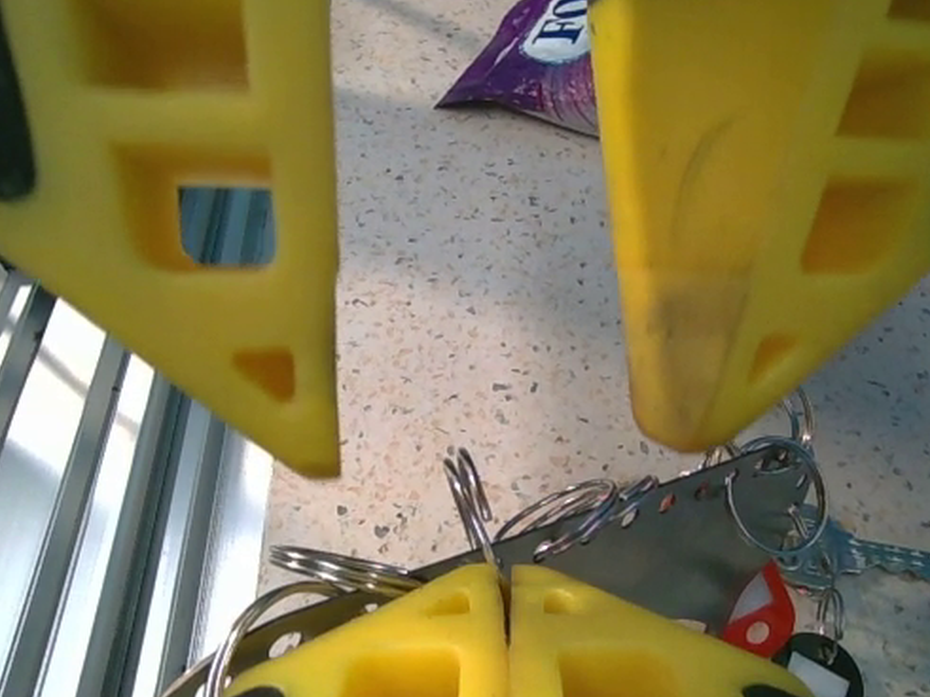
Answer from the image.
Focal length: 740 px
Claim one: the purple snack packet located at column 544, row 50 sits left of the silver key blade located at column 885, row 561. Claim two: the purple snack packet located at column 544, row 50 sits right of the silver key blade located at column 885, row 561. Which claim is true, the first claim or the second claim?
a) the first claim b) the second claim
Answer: a
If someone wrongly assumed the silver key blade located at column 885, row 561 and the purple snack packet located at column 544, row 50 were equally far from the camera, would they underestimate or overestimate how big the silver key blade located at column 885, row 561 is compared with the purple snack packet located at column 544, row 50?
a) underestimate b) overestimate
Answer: b
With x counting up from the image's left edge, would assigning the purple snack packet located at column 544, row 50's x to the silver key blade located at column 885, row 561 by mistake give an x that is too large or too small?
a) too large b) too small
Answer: b
